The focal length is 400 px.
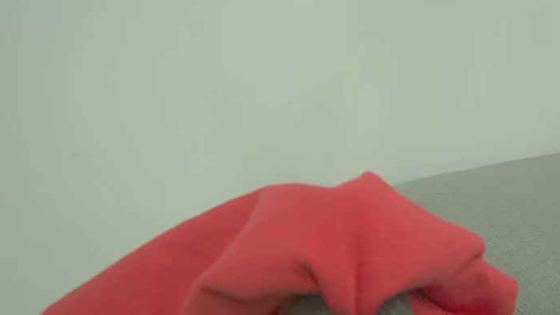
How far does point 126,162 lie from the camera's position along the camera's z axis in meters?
0.559

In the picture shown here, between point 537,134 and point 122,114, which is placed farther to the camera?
point 537,134

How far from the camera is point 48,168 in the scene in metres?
0.524

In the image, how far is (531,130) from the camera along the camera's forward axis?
926 mm

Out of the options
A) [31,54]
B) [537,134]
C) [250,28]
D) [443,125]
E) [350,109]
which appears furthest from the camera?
[537,134]

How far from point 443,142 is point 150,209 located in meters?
0.580

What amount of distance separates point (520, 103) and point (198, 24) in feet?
2.431

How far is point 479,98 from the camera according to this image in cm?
80.6

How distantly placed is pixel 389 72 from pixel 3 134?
0.553 metres

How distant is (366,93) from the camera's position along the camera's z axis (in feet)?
2.249

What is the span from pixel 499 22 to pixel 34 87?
0.777m

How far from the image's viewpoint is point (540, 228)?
50.7cm

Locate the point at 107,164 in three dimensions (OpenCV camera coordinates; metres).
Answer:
(-0.218, 0.011, 0.550)

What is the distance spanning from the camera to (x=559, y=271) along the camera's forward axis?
417 millimetres

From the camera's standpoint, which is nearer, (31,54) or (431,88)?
(31,54)

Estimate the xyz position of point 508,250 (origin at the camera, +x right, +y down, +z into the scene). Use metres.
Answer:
(0.300, 0.119, 0.463)

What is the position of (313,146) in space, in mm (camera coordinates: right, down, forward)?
(59, -19, 674)

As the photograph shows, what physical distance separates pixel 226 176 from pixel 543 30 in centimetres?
75.0

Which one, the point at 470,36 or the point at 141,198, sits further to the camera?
the point at 470,36

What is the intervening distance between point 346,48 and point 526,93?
1.696 ft

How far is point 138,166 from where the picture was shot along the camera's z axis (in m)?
0.567

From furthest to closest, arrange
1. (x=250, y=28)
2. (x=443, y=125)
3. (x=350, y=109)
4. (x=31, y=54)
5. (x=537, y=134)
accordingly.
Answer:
(x=537, y=134), (x=443, y=125), (x=350, y=109), (x=250, y=28), (x=31, y=54)

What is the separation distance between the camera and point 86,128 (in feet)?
1.733
